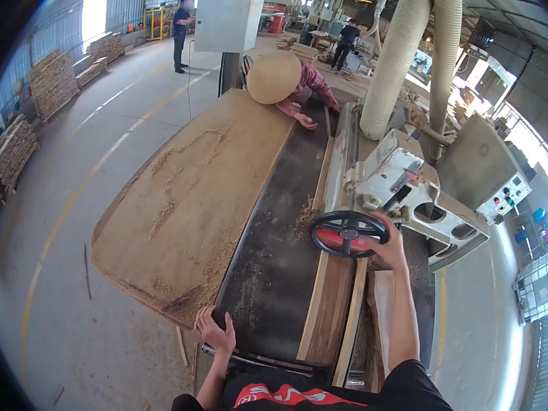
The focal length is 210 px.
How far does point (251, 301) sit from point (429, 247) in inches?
33.76

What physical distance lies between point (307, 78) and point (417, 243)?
1203mm

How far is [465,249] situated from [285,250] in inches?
35.78

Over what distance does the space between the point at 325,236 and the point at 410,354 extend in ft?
1.556

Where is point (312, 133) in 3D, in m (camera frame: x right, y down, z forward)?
(0.205, -0.401, 1.110)

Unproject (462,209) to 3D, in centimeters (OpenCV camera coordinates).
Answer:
(78.7, 0.7, 62.0)

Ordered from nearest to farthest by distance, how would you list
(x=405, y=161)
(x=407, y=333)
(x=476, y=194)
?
(x=407, y=333), (x=405, y=161), (x=476, y=194)

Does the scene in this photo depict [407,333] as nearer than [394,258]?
Yes

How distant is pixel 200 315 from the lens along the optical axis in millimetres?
529

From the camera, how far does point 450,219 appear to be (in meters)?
0.622

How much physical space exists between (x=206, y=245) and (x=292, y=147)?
2.073 feet

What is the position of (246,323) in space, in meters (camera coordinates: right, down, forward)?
(-0.091, 0.352, 0.560)

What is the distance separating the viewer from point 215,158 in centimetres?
92.1

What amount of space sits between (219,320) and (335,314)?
0.364m

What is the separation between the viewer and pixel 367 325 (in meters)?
0.584

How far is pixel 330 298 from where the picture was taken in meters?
0.622

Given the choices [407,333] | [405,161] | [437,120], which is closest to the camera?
[407,333]

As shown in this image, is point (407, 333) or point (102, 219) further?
point (102, 219)

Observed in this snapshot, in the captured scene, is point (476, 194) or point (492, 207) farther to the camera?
point (476, 194)

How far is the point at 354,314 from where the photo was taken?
0.563 metres

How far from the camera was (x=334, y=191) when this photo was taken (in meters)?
0.721

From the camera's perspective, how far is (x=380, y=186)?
0.596 meters

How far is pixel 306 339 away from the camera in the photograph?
1.760 feet
